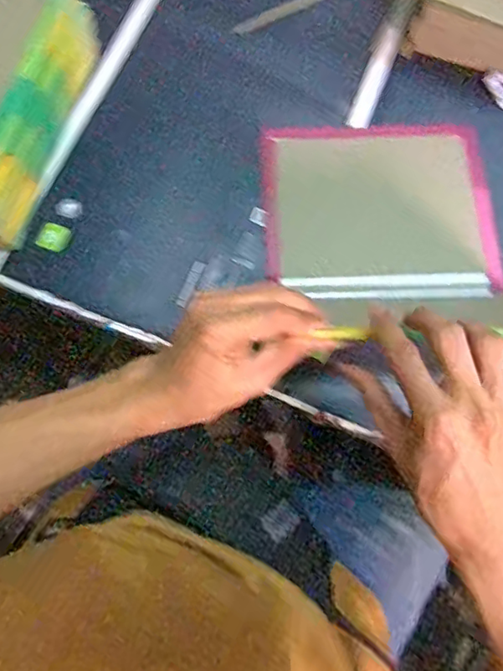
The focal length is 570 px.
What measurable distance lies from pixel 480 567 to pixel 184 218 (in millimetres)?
394

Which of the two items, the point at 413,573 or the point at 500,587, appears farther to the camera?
the point at 413,573

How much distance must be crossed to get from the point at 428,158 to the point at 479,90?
12.7 cm

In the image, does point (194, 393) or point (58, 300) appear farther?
point (58, 300)

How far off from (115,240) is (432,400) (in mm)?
364

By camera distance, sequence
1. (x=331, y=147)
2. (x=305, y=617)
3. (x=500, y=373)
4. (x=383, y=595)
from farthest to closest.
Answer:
(x=331, y=147) → (x=383, y=595) → (x=305, y=617) → (x=500, y=373)

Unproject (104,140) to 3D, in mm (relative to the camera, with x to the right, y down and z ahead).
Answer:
(-161, -213, 583)

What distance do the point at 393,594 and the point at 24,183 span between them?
1.730 ft

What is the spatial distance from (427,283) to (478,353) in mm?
254

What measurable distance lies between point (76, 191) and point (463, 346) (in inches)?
16.28

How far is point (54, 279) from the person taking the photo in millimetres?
567

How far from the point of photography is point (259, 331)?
37.4 cm

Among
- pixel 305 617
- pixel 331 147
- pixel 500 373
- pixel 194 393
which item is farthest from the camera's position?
pixel 331 147

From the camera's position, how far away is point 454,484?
34.0 cm

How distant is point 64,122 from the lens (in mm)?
577

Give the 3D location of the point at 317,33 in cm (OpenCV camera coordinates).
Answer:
(7.8, -36.0, 61.4)

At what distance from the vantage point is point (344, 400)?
590 mm

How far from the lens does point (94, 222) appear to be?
0.569 m

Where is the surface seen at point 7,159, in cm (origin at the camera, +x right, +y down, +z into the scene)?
(-20.9, -15.1, 46.1)

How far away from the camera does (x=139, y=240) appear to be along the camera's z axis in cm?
57.2

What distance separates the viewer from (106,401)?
0.402 metres

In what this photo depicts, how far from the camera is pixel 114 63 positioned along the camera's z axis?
23.39 inches

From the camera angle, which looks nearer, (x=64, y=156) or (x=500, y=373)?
(x=500, y=373)
